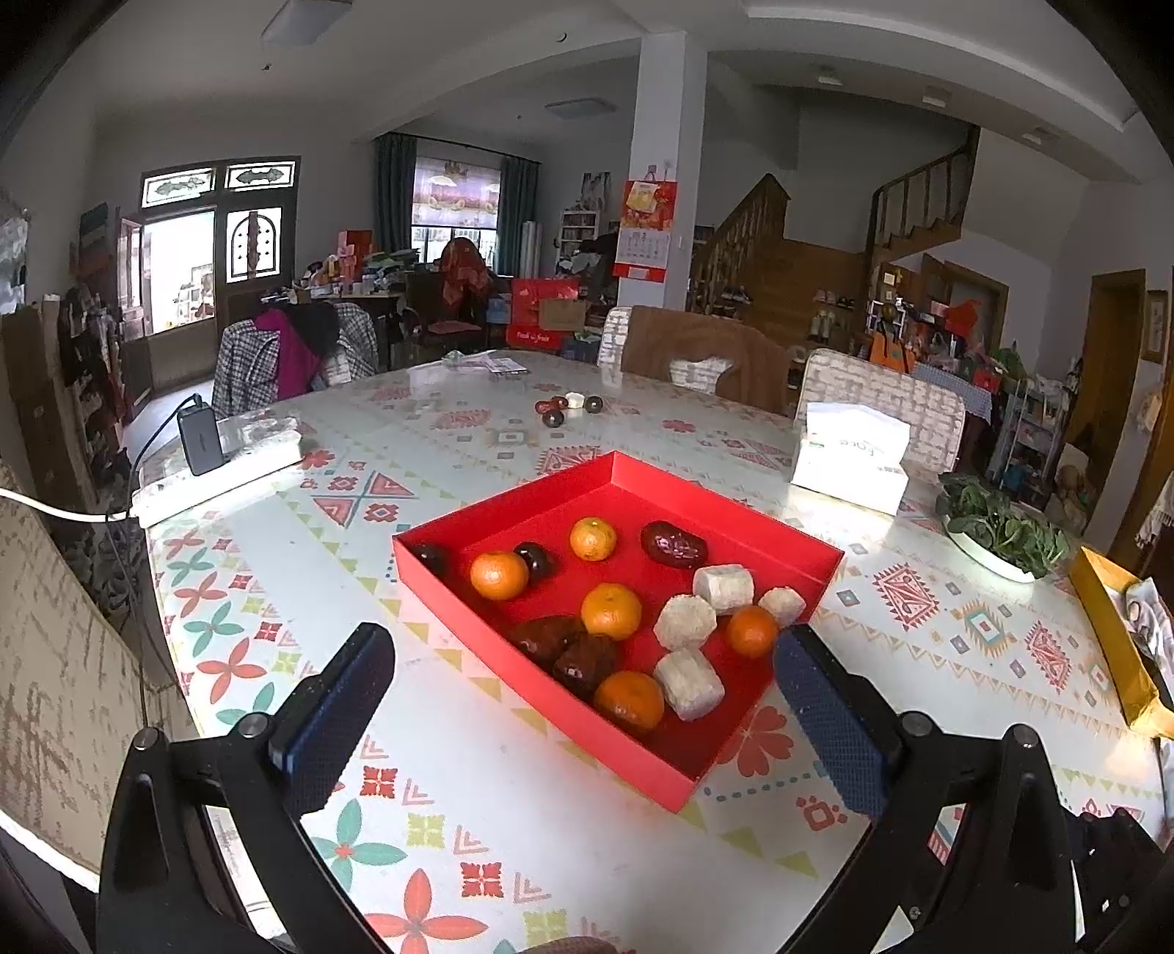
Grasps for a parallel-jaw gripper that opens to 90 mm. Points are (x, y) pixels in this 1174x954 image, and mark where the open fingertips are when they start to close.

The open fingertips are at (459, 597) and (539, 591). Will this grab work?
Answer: Yes

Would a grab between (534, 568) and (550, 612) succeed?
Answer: No

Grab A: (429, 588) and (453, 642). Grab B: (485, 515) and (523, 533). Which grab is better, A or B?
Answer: B

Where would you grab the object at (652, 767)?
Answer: [[468, 699], [537, 651]]

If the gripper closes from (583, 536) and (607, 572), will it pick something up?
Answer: Yes

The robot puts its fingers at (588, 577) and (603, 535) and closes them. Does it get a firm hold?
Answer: Yes

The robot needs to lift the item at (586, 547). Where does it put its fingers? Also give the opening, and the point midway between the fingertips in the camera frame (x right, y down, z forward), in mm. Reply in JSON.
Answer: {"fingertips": [[562, 573], [622, 538]], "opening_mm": 65, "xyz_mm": [6, 43, 325]}

